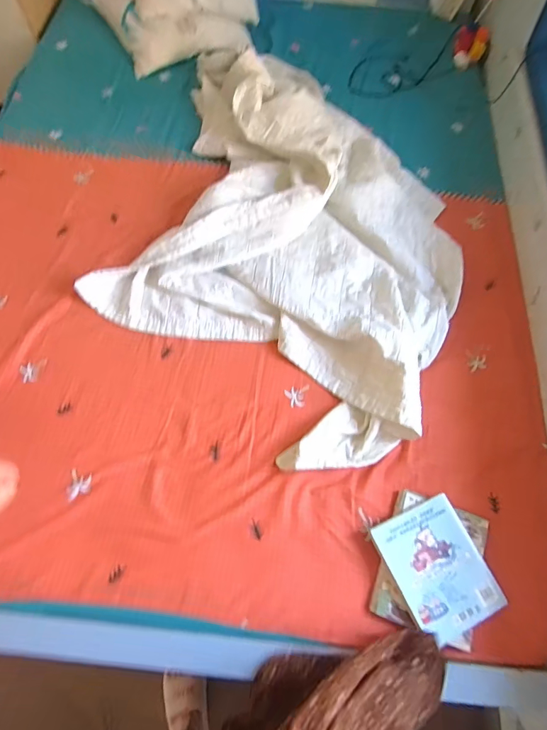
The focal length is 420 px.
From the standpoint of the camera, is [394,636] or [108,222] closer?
[394,636]

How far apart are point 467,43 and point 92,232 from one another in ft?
4.572

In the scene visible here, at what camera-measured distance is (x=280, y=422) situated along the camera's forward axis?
36.11 inches

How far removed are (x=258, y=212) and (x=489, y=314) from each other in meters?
0.625

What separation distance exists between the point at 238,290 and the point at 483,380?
0.604 metres

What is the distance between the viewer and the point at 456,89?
4.602ft

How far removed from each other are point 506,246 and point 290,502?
2.915 ft

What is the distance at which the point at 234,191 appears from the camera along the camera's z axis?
107.8cm

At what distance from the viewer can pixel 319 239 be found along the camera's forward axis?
1.102 m

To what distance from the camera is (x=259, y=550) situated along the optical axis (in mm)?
812

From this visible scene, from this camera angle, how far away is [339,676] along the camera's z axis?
2.097 feet

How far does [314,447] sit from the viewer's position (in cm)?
86.0

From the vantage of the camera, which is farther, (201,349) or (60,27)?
(60,27)

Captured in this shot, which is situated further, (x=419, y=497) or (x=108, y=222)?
(x=108, y=222)

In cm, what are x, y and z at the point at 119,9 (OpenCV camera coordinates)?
(-51.4, -118.5, 141.7)

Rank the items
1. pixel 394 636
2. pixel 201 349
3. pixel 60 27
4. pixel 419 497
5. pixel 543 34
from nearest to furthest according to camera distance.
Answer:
pixel 394 636 → pixel 419 497 → pixel 201 349 → pixel 543 34 → pixel 60 27

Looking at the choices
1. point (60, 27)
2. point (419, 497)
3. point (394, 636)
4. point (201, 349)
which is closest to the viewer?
point (394, 636)

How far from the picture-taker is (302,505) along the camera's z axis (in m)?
0.849

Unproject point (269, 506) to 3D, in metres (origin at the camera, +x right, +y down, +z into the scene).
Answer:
(-0.008, 0.280, 0.842)

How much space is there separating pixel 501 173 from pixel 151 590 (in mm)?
1386

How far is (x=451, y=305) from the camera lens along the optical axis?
102.5 centimetres

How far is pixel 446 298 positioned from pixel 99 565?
0.947m

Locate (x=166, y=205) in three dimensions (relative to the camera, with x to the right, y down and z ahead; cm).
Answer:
(-29.3, -43.7, 116.8)
